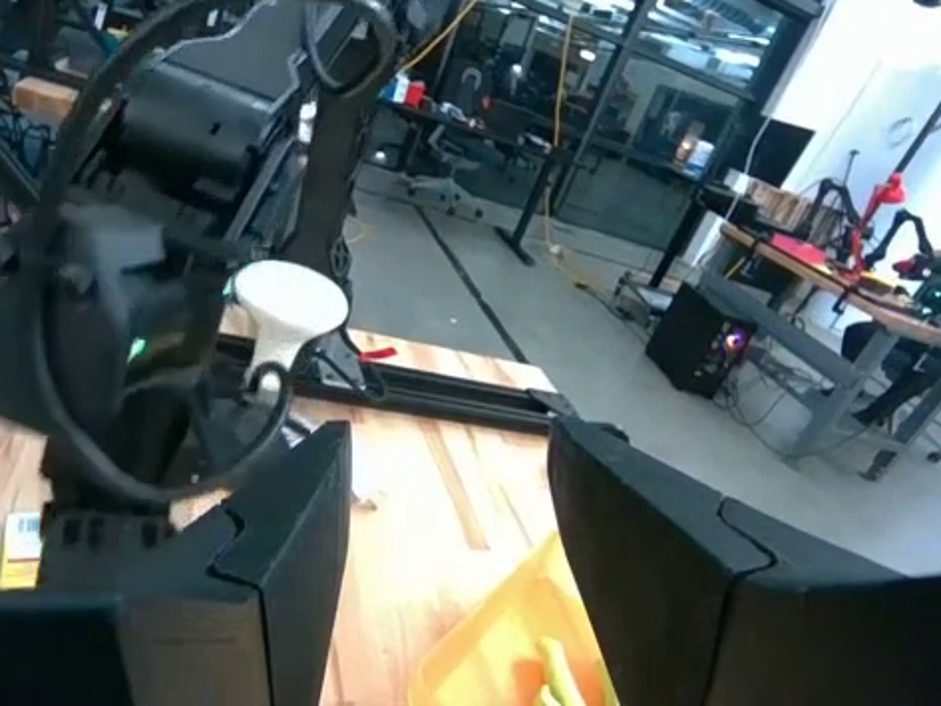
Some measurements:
- lateral/vertical alignment correction for the orange bin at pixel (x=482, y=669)
(Unit: centimetres) Answer in a sentence.
- Shift it 4.8 cm to the right and 33.0 cm down.
- I need the approach-axis distance from the fingertips to the orange bin. (Unit: centimetres) Tell me briefly.
- About 26.0 cm, forward only.
